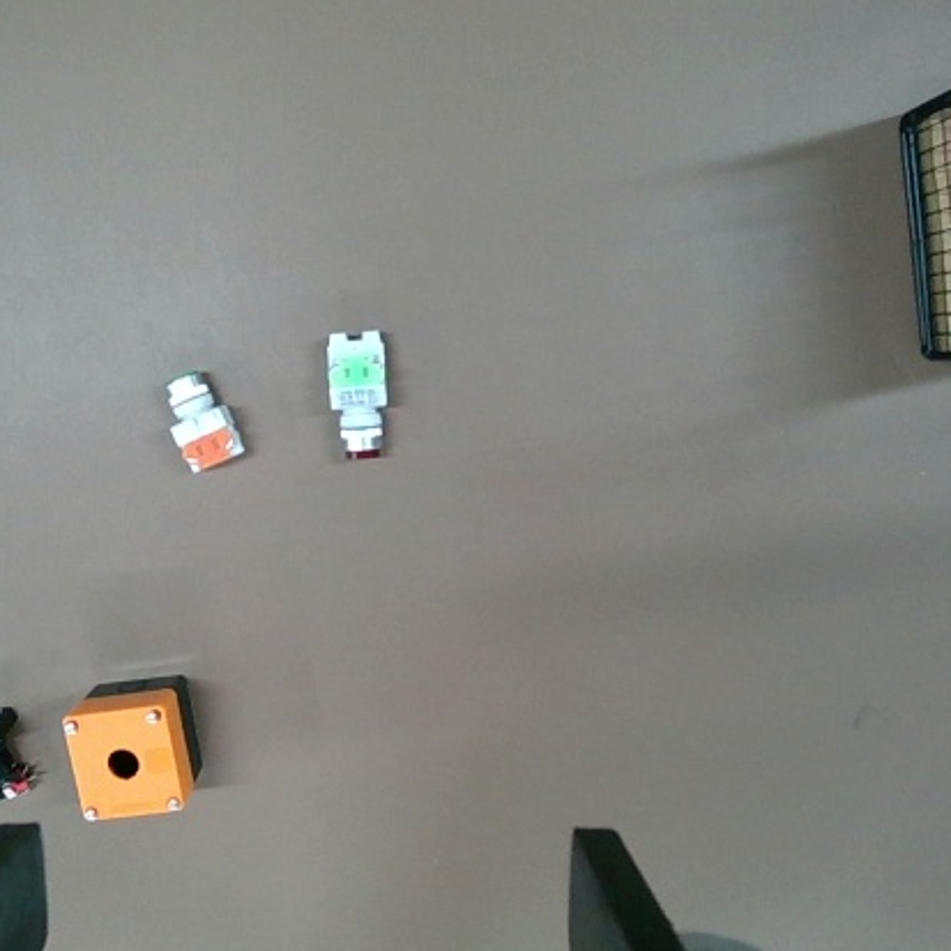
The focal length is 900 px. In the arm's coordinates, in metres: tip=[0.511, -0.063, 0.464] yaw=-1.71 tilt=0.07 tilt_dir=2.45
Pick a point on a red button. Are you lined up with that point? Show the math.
Red button: pixel (358, 392)
Going straight down, the gripper lands at: (375, 529)
Gap right in the image ≈ -0.009 m
Gap up in the image ≈ 0.095 m
Image right, in the arm's axes = (cos(yaw), sin(yaw)) = (cos(-1.71), sin(-1.71)) = (-0.139, -0.990)
Image up, in the arm's axes = (-sin(yaw), cos(yaw)) = (0.990, -0.139)
Move = gap right × image right + gap up × image up = -0.009 × (-0.139, -0.990) + 0.095 × (0.990, -0.139) = (0.095, -0.004) m
Goal = tip + move = (0.511, -0.063) + (0.095, -0.004) = (0.606, -0.067) m
Distance to move = √(0.095² + (-0.004)²) = 0.095 m
Lined up (within 0.02 m)? 0.095 ≥ 0.02, so no
